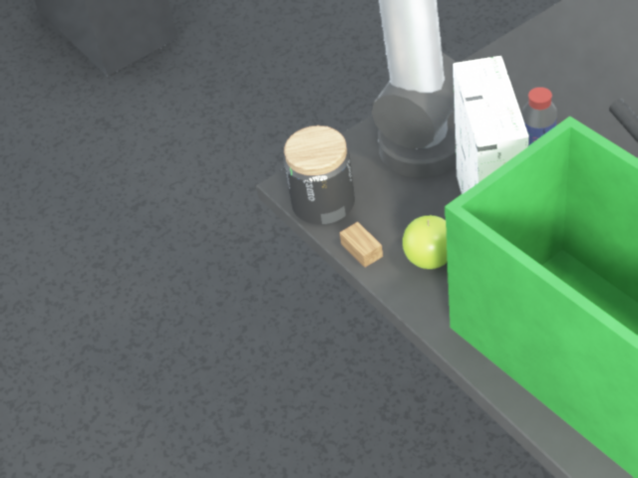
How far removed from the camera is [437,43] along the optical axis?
1.54m

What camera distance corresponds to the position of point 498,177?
52.96 inches

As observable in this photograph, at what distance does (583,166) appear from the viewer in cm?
141.0

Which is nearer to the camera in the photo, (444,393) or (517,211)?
(517,211)

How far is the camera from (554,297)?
4.084 ft

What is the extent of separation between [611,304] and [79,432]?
1.14 meters

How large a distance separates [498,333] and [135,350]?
3.670 feet

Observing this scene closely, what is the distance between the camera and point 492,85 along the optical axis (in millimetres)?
1472

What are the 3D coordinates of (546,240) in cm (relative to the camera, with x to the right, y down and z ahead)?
(28.5, 0.2, 150.5)

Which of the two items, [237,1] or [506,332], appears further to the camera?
[237,1]

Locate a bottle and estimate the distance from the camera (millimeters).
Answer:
[538, 114], 1611 millimeters

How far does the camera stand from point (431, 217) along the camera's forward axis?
1.53 metres

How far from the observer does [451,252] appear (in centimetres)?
137.4

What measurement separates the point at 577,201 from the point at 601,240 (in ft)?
0.18

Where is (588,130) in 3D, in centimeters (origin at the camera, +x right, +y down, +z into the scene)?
(30.9, -12.4, 137.9)

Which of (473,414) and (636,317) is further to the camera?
(473,414)

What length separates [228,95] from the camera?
2820 millimetres

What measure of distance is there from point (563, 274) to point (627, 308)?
3.62 inches
